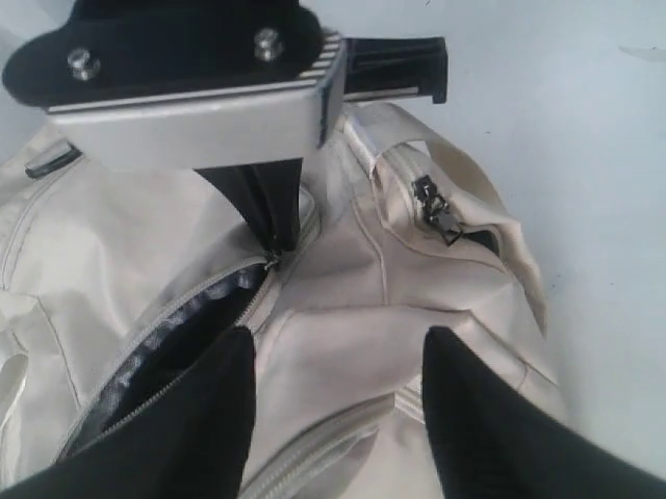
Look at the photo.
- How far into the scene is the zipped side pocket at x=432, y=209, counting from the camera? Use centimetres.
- 21.6 cm.
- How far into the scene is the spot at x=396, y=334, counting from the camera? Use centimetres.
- 20.2 cm.
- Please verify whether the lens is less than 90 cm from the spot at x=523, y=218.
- Yes.
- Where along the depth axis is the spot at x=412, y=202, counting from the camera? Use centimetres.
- 21.7 cm.
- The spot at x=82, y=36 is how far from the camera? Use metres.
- 0.105 m.
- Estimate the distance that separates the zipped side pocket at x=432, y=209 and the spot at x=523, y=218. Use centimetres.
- 16.2 cm.
